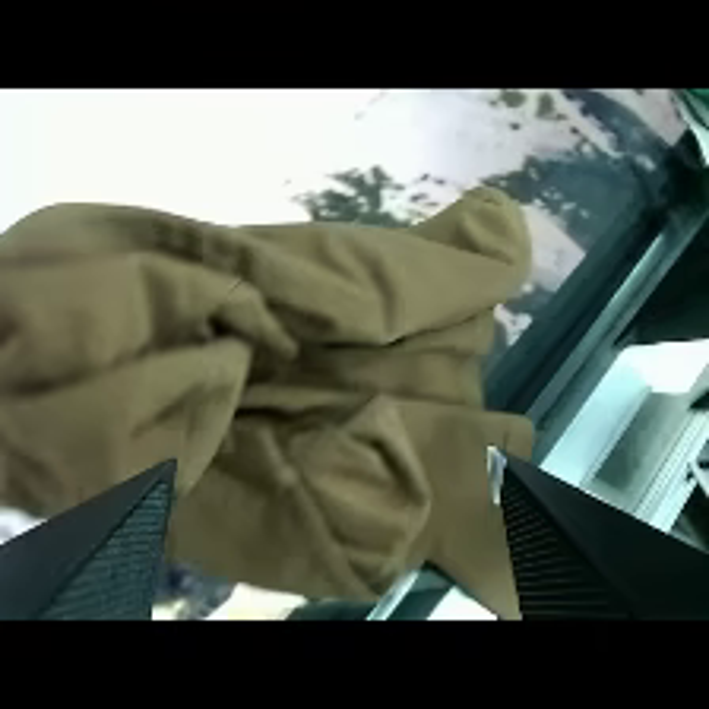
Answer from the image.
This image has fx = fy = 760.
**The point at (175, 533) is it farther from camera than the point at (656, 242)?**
no

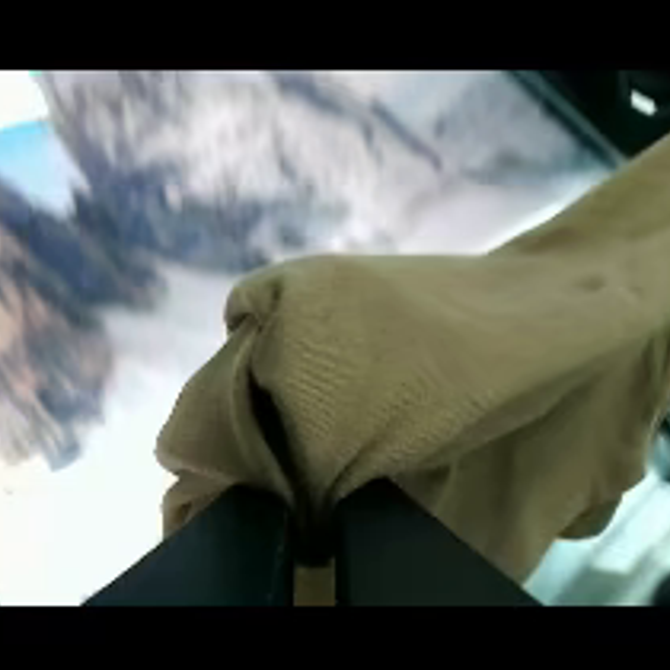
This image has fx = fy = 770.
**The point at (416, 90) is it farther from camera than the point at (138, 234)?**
yes

